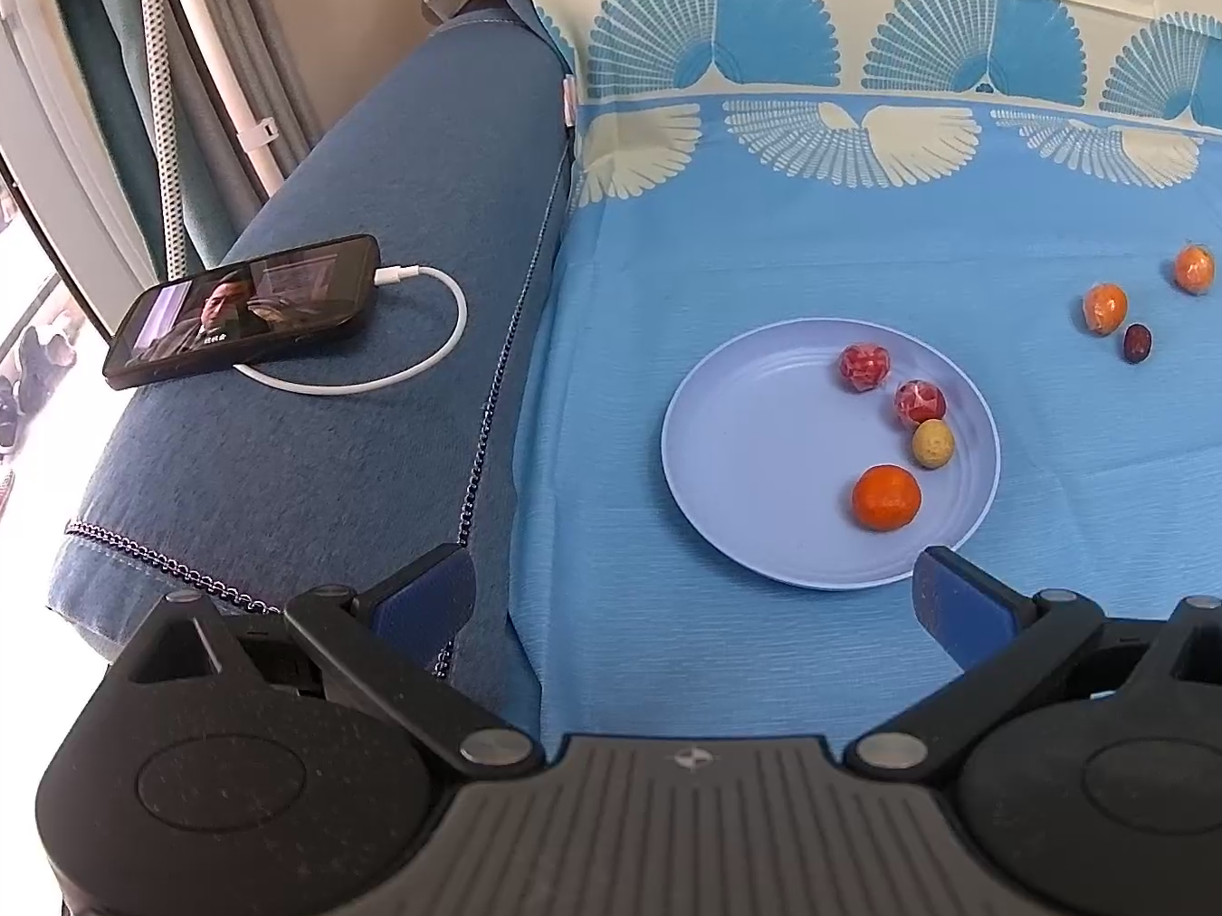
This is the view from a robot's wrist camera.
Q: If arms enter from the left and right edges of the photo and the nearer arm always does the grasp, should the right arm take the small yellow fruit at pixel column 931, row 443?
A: Yes.
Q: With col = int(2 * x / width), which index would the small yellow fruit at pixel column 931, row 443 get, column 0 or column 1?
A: Column 1.
